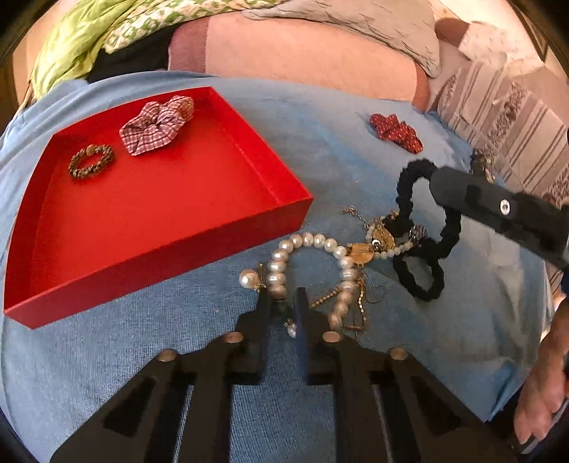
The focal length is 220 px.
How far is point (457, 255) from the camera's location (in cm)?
18.5

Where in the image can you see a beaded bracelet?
(91,161)

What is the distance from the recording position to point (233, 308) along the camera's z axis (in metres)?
0.122

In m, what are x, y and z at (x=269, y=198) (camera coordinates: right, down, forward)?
(-0.011, -0.032, 0.176)

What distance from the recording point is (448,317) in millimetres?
140

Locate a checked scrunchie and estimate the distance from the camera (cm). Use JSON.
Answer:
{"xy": [157, 126], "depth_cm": 17.5}

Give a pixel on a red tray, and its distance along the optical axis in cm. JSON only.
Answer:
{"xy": [213, 242], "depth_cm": 12.2}

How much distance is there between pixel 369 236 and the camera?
173mm

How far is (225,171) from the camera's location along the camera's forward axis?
186 millimetres

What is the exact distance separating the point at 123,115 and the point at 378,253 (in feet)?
1.070

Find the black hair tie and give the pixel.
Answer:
[423, 249]

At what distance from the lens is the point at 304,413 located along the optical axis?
0.091 meters

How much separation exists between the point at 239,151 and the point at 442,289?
0.237 meters

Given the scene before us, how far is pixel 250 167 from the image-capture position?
0.195 metres

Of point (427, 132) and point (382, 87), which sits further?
point (382, 87)

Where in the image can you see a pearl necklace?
(315, 243)

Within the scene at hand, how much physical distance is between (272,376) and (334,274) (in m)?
0.080

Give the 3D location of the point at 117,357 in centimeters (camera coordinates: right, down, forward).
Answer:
(-9.6, 6.9, 8.5)

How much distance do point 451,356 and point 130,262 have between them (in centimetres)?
23.2

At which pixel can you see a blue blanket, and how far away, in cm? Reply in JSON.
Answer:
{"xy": [177, 323], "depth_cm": 10.9}

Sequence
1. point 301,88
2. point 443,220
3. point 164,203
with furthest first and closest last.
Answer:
point 301,88 > point 443,220 > point 164,203

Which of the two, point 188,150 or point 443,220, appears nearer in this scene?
point 188,150

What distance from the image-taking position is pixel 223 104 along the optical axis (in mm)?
212
